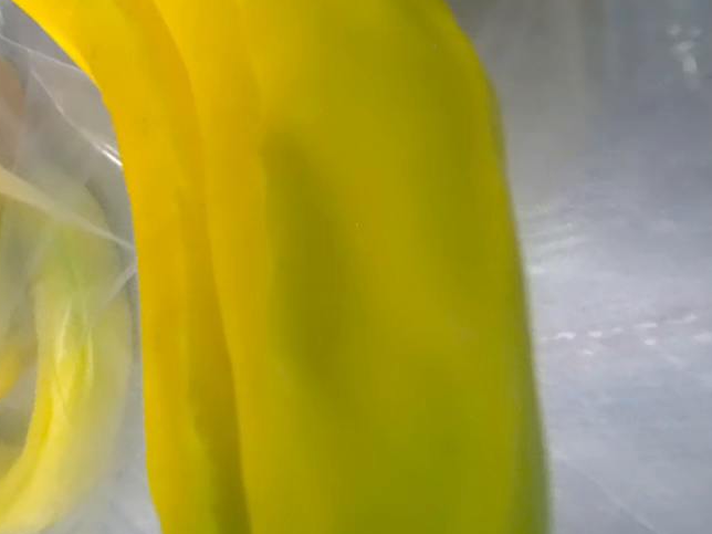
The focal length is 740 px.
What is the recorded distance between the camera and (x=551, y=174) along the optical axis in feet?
0.559

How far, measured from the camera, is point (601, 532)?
198mm

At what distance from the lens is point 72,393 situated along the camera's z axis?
0.222 meters

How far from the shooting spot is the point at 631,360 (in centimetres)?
17.9

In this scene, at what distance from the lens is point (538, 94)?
16.5cm

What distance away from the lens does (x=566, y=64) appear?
16.0 cm

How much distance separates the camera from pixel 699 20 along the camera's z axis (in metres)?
0.148

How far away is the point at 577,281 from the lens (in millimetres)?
177
